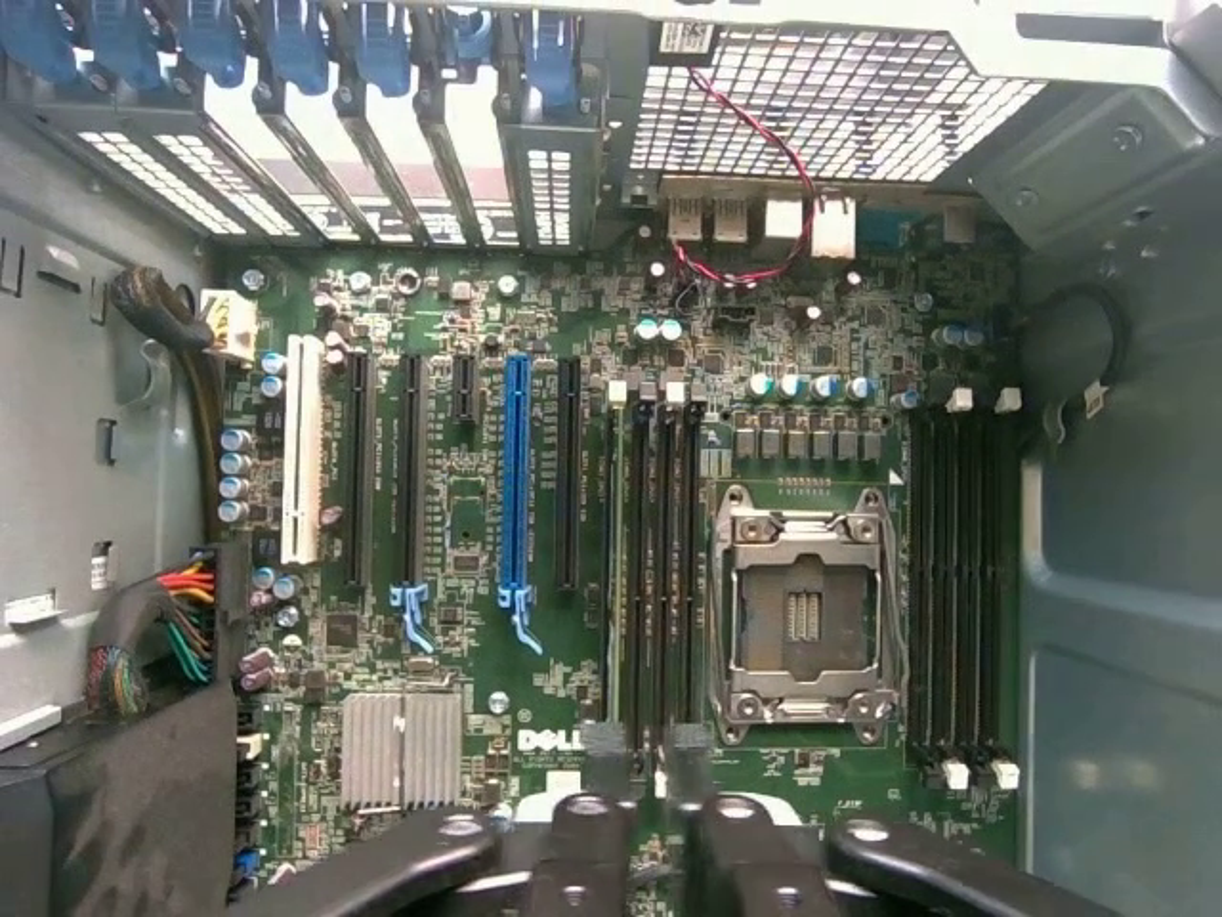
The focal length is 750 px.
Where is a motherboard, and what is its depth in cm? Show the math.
Location: (554, 497)
Endpoints: (252, 558), (1015, 538)
Size in the image = sqrt((1015 - 252)^2 + (558 - 538)^2) = 763 px
Actual size ≈ 30.9 cm
Distance = focal length * actual size / size in the image = 750 * 30.9 / 763 = 30.4 cm
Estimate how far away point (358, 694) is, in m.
0.289
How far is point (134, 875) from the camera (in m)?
0.207
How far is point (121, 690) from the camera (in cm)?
22.1
